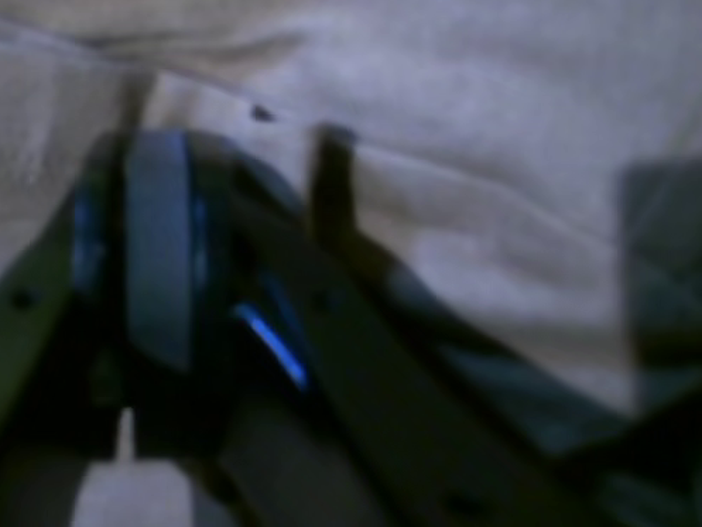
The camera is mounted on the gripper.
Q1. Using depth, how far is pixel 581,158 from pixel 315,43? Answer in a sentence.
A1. My estimate is 3.8 cm.

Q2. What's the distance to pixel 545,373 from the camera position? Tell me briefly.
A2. Looks like 11.1 cm.

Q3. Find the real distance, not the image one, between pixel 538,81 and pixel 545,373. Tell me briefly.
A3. ~3.8 cm

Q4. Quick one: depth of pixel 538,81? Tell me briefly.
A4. Close to 10.6 cm.

